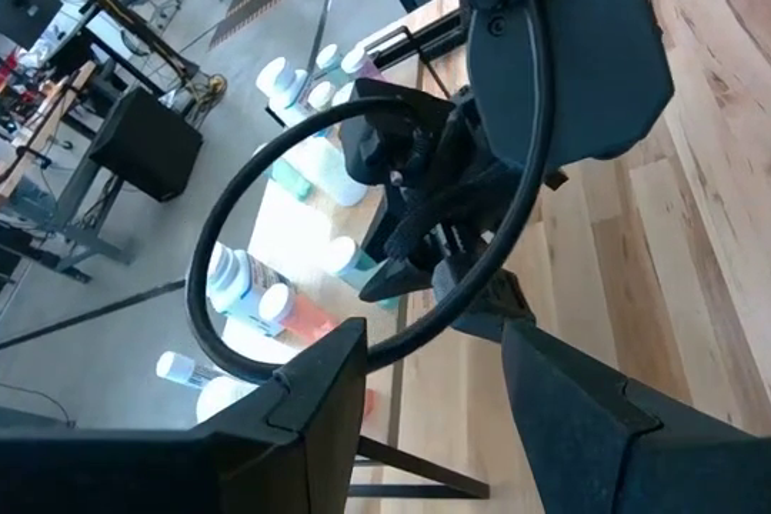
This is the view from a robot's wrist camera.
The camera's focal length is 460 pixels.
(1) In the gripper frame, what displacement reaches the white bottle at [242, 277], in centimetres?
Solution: Shift 13.0 centimetres to the left, 7.4 centimetres down and 22.2 centimetres forward.
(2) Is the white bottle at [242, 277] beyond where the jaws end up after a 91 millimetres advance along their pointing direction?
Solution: Yes.
